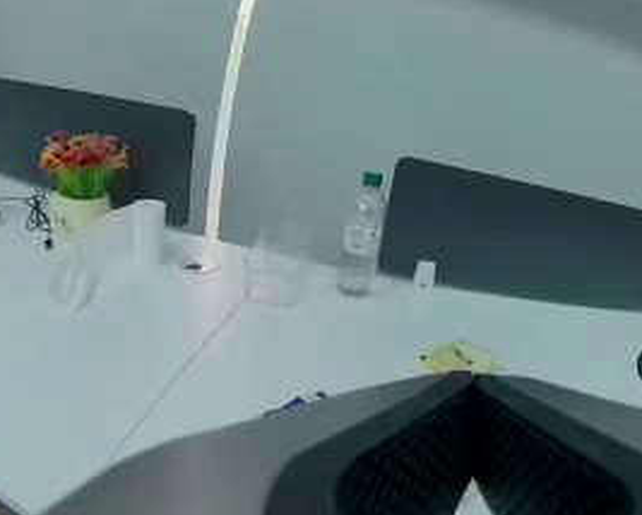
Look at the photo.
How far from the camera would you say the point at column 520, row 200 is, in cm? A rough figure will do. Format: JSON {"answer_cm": 61}
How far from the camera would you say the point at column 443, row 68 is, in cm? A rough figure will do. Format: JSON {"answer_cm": 82}
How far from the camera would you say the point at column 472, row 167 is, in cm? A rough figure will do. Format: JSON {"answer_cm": 88}
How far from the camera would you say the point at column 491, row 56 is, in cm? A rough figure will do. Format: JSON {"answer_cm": 77}
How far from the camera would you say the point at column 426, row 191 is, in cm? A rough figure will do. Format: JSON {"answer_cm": 65}
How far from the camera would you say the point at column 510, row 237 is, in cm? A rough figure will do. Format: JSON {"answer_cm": 64}
